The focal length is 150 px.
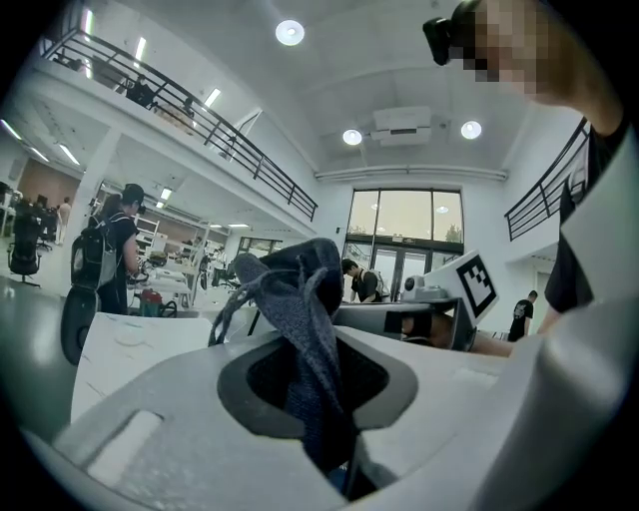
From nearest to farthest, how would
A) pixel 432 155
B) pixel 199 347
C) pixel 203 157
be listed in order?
1. pixel 199 347
2. pixel 203 157
3. pixel 432 155

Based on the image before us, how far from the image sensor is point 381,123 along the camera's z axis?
297.5cm

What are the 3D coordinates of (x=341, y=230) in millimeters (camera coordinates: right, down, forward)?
(822, -749, 4790)

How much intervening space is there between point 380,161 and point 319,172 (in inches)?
86.28

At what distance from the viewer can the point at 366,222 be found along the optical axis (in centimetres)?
466.0

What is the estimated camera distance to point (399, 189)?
4.403 metres

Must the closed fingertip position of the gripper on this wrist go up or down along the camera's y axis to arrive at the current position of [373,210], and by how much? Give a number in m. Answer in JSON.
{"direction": "up", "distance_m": 1.466}

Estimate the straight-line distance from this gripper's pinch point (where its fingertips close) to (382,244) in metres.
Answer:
4.619

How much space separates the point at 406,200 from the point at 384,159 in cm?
150.8

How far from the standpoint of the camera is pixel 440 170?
3.342 meters

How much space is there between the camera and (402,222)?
13.579 ft

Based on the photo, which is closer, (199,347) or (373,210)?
(199,347)

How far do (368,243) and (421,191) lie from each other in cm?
246.9

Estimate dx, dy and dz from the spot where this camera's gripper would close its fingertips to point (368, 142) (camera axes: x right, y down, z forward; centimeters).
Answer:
(163.6, -354.0, 385.5)

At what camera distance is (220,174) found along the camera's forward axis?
90.10 inches

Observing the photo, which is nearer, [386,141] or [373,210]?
[386,141]

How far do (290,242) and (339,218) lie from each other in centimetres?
210.1

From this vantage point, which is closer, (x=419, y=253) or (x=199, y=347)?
(x=199, y=347)

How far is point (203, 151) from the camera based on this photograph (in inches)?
73.13

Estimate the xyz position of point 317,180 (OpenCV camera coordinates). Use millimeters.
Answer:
(21, -2752, 5342)

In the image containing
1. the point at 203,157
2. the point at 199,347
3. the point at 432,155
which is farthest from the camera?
the point at 432,155

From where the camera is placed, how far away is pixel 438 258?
3437 millimetres

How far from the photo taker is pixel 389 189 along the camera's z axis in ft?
14.972

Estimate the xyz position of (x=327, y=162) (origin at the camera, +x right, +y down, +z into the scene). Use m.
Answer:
(0.440, -3.480, 5.239)

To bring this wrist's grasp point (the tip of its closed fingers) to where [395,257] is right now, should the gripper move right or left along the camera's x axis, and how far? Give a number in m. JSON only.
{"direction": "right", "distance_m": 2.262}

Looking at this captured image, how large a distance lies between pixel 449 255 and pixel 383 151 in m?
3.792

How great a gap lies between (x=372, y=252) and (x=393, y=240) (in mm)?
713
